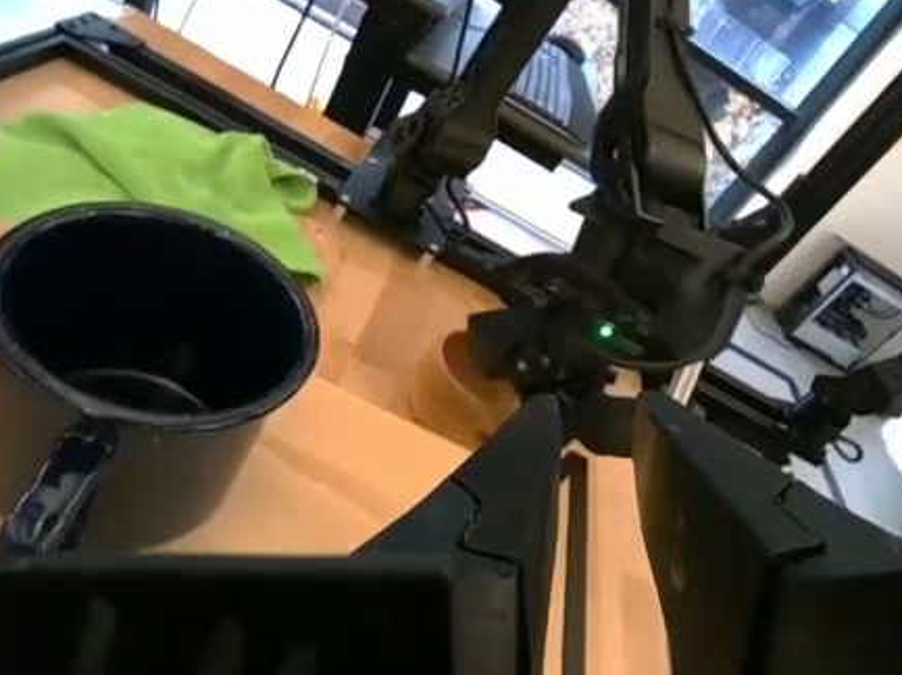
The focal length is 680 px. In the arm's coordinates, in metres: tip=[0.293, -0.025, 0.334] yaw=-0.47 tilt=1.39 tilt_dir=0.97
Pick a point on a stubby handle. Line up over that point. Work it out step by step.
Stubby handle: at (44, 519)
Going straight down, the gripper lands: below the picture
Offset right in the picture ≈ -0.079 m
Offset up in the picture ≈ 0.043 m
Picture right, in the arm's axes = (cos(yaw), sin(yaw)) = (cos(-0.47), sin(-0.47)) = (0.892, -0.453)
Picture up, in the arm's axes = (-sin(yaw), cos(yaw)) = (0.453, 0.892)
Move = offset right × picture right + offset up × picture up = -0.079 × (0.892, -0.453) + 0.043 × (0.453, 0.892) = (-0.051, 0.074) m
Target = tip + move = (0.293, -0.025) + (-0.051, 0.074) = (0.242, 0.049) m
Distance to move = √((-0.051)² + 0.074²) = 0.090 m
Lined up before moving (within 0.02 m)? 0.090 ≥ 0.02, so no
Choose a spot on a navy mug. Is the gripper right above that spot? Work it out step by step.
Navy mug: at (151, 332)
Going straight down, the gripper lands: below the picture
Offset right in the picture ≈ -0.092 m
Offset up in the picture ≈ 0.151 m
Picture right, in the arm's axes = (cos(yaw), sin(yaw)) = (cos(-0.47), sin(-0.47)) = (0.892, -0.453)
Picture up, in the arm's axes = (-sin(yaw), cos(yaw)) = (0.453, 0.892)
Move = offset right × picture right + offset up × picture up = -0.092 × (0.892, -0.453) + 0.151 × (0.453, 0.892) = (-0.014, 0.176) m
Target = tip + move = (0.293, -0.025) + (-0.014, 0.176) = (0.279, 0.151) m
Distance to move = √((-0.014)² + 0.176²) = 0.177 m
Lined up (within 0.02 m)? 0.177 ≥ 0.02, so no
